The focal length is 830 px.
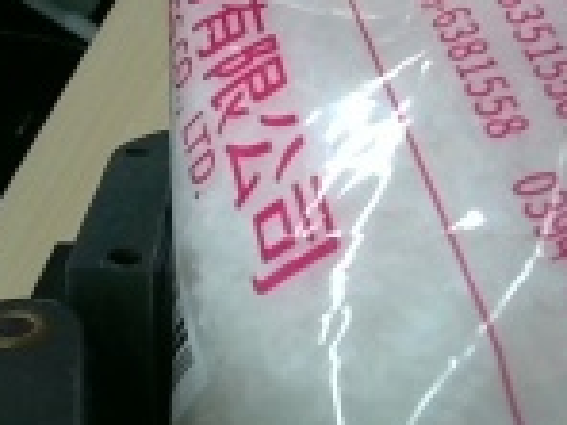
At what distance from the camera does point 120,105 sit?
17.09 inches

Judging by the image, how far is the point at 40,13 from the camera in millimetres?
1632

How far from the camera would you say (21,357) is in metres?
0.061

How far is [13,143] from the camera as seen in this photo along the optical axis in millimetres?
1626

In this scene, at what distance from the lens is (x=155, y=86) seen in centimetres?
41.3

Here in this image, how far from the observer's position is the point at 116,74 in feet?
1.493
